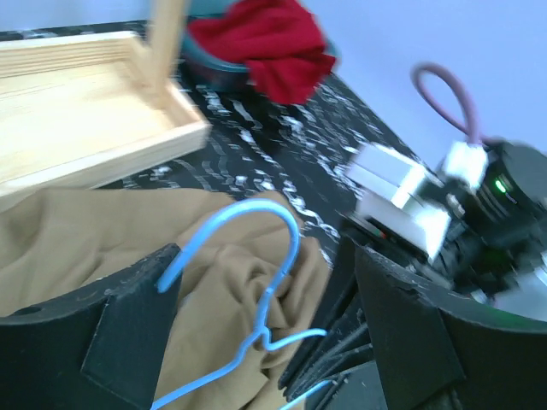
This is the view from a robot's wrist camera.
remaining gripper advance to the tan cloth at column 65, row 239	123 mm
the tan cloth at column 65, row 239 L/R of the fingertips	Left
